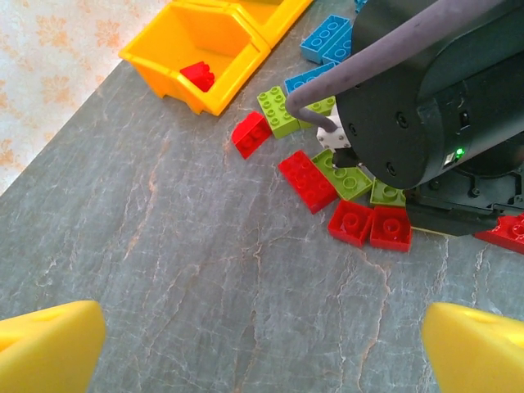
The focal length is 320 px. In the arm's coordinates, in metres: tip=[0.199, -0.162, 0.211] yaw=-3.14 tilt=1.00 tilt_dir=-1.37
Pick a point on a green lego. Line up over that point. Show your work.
Green lego: at (282, 123)
Where the gripper would land: (340, 357)
Error right in the image ≈ -0.033 m
Error up in the image ≈ 0.244 m
Image right, in the arm's axes = (cos(yaw), sin(yaw)) = (cos(-3.14), sin(-3.14)) = (-1.000, -0.002)
Image up, in the arm's axes = (-sin(yaw), cos(yaw)) = (0.002, -1.000)
Move = error right · image right + error up · image up = -0.033 · (-1.000, -0.002) + 0.244 · (0.002, -1.000) = (0.033, -0.244) m
New position = tip + move = (0.199, -0.162) + (0.033, -0.244) = (0.232, -0.406) m
Distance to move = √(0.033² + (-0.244)²) = 0.246 m
Lined up before the move (within 0.02 m)? 0.246 ≥ 0.02, so no
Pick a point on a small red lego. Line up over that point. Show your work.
Small red lego: at (317, 192)
Where the gripper would land: (340, 357)
Error right in the image ≈ -0.002 m
Error up in the image ≈ 0.146 m
Image right, in the arm's axes = (cos(yaw), sin(yaw)) = (cos(-3.14), sin(-3.14)) = (-1.000, -0.002)
Image up, in the arm's axes = (-sin(yaw), cos(yaw)) = (0.002, -1.000)
Move = error right · image right + error up · image up = -0.002 · (-1.000, -0.002) + 0.146 · (0.002, -1.000) = (0.002, -0.146) m
New position = tip + move = (0.199, -0.162) + (0.002, -0.146) = (0.201, -0.308) m
Distance to move = √(0.002² + (-0.146)²) = 0.146 m
Lined up before the move (within 0.02 m)? 0.146 ≥ 0.02, so no
